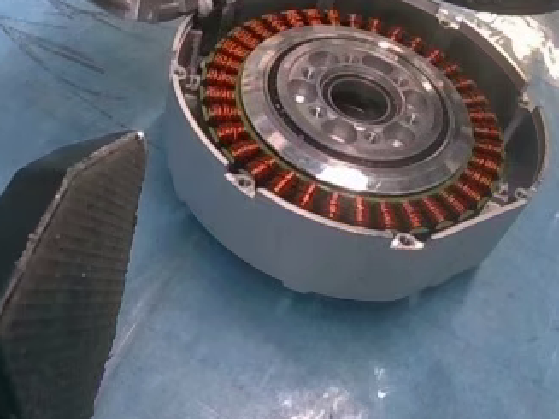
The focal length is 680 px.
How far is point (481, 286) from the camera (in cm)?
16.7
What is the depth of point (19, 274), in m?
0.064
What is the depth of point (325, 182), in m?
0.139
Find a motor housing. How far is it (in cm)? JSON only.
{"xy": [318, 247], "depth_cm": 12.8}
